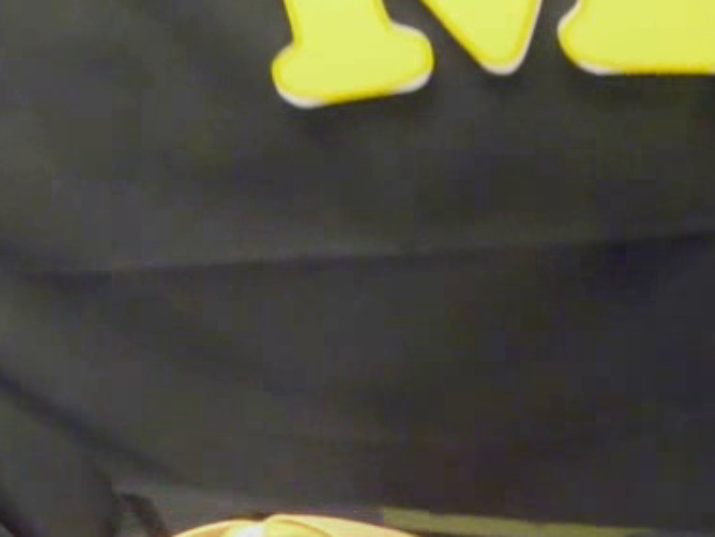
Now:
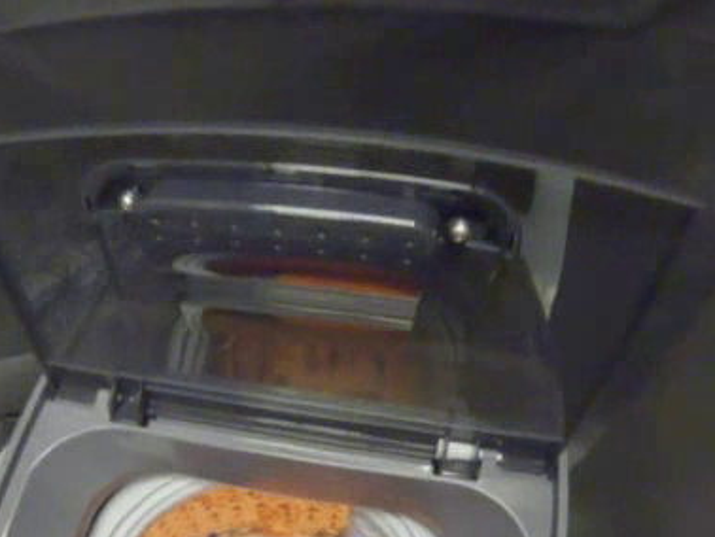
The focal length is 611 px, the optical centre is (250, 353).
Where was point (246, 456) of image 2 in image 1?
out of view
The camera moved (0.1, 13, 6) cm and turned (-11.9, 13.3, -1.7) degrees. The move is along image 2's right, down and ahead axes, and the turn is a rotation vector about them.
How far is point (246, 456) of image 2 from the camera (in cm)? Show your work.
Match in image 1: out of view, so can't triangulate
Estimated depth: about 39.0 cm
